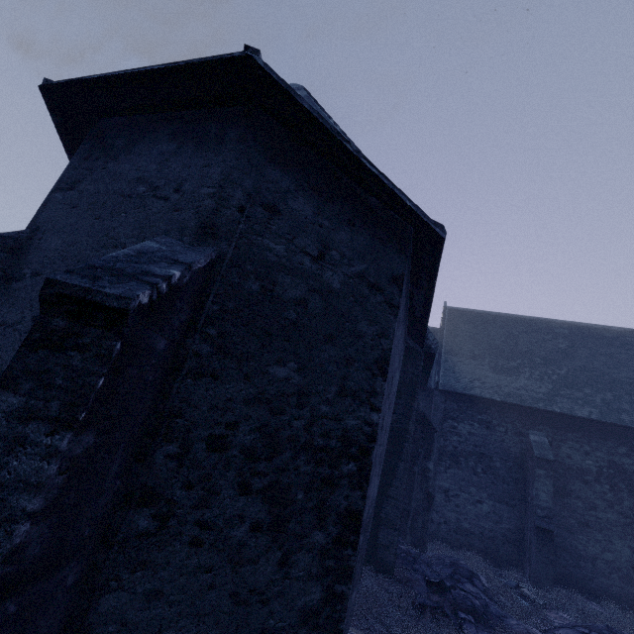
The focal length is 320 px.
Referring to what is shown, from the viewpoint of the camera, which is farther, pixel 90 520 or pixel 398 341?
pixel 398 341

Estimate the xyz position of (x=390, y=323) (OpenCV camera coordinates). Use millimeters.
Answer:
(1197, 104, 5141)

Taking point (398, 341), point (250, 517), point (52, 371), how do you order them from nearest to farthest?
point (52, 371), point (250, 517), point (398, 341)

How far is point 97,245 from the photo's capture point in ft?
13.1

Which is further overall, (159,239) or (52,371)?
(159,239)

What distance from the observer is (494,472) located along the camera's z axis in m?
14.3

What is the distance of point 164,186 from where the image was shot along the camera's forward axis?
4102mm

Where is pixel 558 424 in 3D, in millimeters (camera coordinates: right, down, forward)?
(10938, 4874, 14375)

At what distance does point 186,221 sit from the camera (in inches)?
147

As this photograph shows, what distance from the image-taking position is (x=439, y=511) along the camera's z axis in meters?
14.2

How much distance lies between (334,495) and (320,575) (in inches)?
34.1

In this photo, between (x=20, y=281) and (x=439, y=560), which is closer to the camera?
(x=20, y=281)

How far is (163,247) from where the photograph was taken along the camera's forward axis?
3375 mm

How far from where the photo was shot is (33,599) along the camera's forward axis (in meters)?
2.11

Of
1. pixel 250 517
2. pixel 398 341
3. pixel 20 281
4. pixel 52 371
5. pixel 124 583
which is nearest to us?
pixel 52 371

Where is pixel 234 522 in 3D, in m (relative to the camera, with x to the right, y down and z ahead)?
(-0.88, 2.18, 3.37)

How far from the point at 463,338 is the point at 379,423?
16.1m

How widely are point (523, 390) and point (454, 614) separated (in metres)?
11.3

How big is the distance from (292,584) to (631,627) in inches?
504

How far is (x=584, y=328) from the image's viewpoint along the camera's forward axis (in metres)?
18.7

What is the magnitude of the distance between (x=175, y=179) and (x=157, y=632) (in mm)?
4803

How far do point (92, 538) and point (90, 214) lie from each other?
380cm

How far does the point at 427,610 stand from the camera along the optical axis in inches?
293
